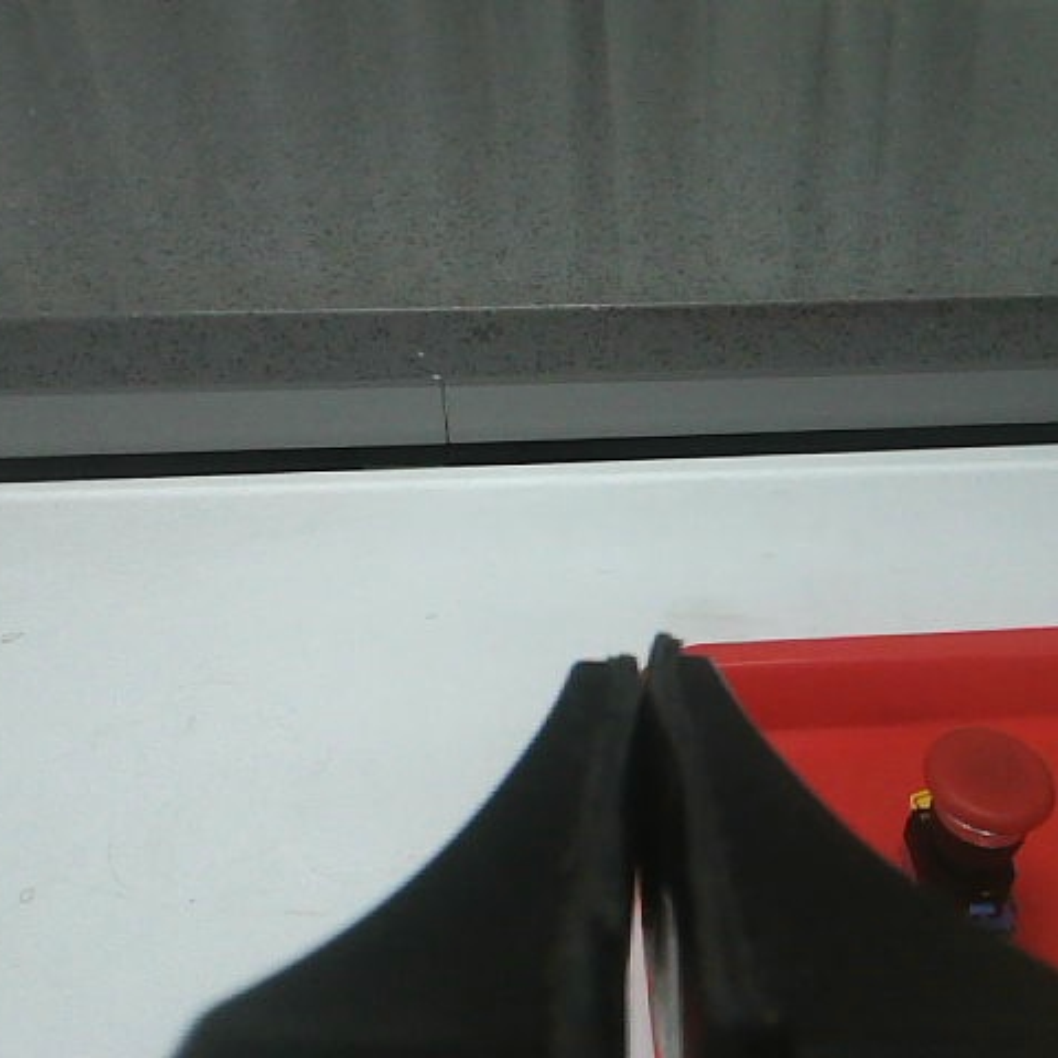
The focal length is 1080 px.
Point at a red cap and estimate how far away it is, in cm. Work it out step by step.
Pixel: (992, 787)
Edge pixels: (945, 826), (1024, 746)
Size in pixels = √((1024 − 945)² + (826 − 746)²) = 112 px
Real size ≈ 3.5 cm
Distance from the camera = focal length × real size / size in pixels = 1080 × 3.5 / 112 = 33.8 cm
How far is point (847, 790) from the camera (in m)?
0.413
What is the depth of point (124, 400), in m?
0.548
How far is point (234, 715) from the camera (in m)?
0.445
